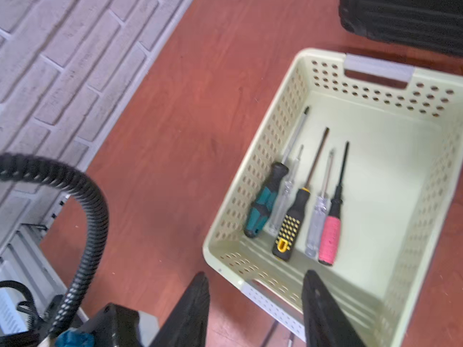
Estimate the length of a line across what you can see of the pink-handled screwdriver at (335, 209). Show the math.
Physical span ≈ 16.1 cm
Opposite edges: (325, 264), (348, 142)
Span in pixels = √((348 - 325)² + (264 - 142)²) = 124 px
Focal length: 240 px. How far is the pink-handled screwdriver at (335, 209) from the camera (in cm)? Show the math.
Depth = focal length · physical span / span in pixels = 240 · 16.1 / 124 = 31.2 cm
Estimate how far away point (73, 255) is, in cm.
47.1
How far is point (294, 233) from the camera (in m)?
0.32
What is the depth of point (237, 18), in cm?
53.9
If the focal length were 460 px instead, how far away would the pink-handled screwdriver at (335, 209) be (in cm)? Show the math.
Depth = focal length · physical span / span in pixels = 460 · 16.1 / 124 = 59.7 cm
